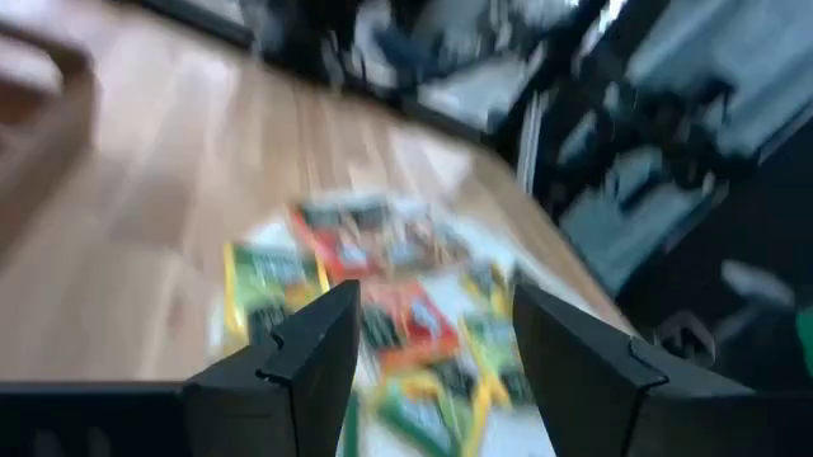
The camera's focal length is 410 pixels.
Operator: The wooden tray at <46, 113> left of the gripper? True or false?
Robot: true
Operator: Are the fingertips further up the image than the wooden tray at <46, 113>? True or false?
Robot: False.
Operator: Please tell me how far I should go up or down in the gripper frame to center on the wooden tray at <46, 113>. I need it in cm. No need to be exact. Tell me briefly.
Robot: You'd move 4 centimeters up.
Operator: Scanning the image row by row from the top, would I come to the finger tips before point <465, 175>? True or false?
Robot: False.
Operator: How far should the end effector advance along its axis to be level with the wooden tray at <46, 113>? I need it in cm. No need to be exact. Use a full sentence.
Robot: Ignoring sideways offset, the wooden tray at <46, 113> is ahead of the fingertips along the gripper's axis by 12 centimeters.
